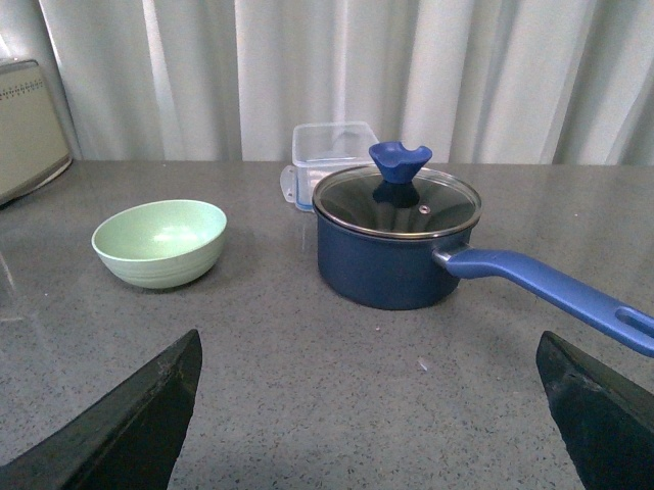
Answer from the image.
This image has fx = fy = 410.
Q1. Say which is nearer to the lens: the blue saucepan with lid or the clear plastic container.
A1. blue saucepan with lid

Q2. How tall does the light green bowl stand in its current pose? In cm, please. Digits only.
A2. 5.6

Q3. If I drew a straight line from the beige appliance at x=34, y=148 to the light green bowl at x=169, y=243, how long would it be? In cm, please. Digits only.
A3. 36.6

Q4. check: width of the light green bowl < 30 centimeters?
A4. Yes.

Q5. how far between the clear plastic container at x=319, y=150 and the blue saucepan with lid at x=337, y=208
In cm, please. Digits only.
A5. 40.9

